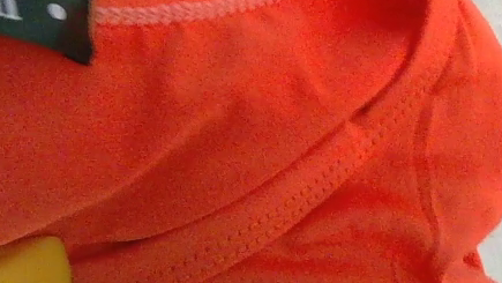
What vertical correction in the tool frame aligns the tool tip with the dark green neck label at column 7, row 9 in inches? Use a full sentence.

In the gripper frame, the dark green neck label at column 7, row 9's up/down displacement from the approach line is 1.9 in up.

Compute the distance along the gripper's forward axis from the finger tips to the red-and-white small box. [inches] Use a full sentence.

No red-and-white small box in view, so I can't say.

